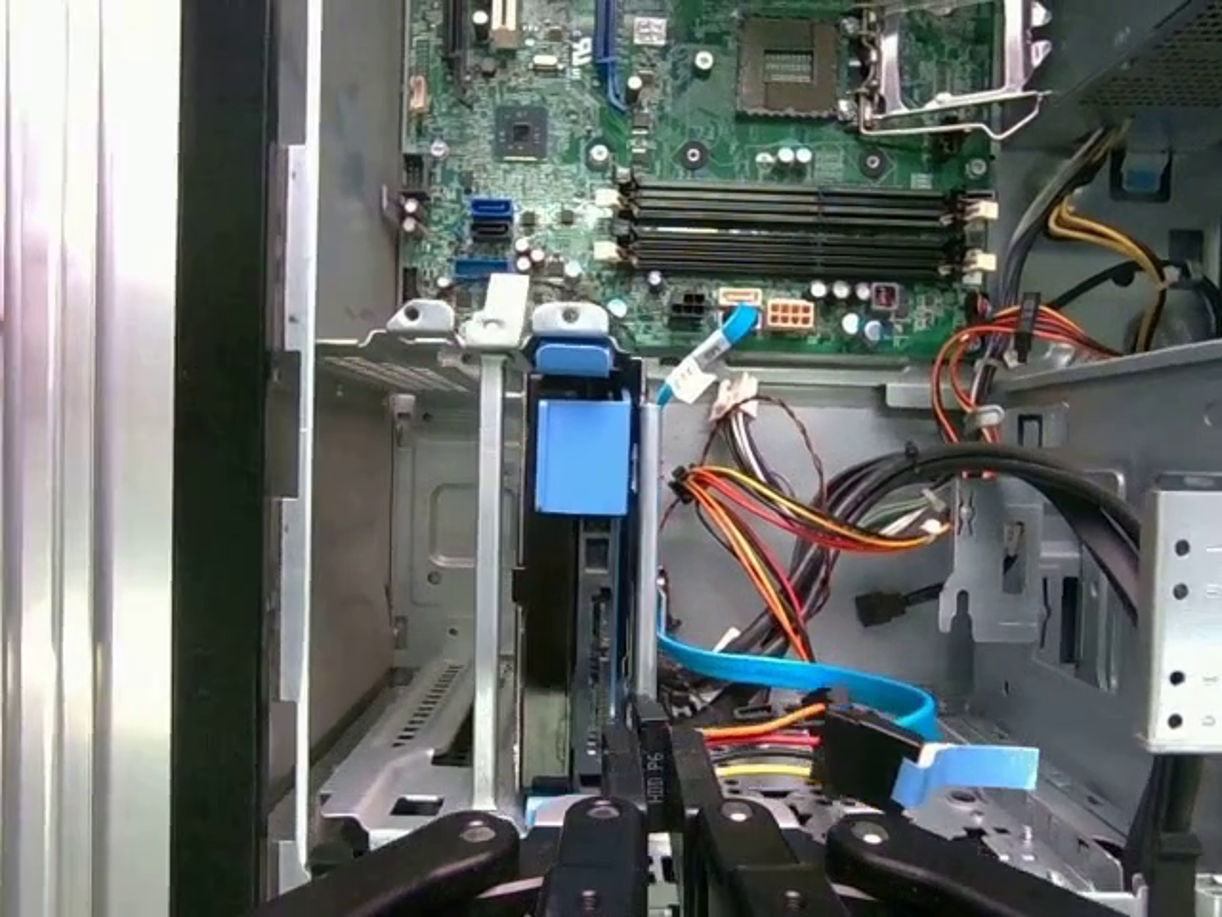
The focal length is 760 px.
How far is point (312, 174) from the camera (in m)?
0.163
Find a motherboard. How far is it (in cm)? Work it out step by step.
Location: (655, 157)
Edges: (404, 172), (992, 181)
Apparent size = sqrt((992 - 404)^2 + (181 - 172)^2) = 588 px
True size: about 24.4 cm
Depth = focal length * true size / apparent size = 760 * 24.4 / 588 = 31.5 cm
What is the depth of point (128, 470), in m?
0.332
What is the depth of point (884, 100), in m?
0.307
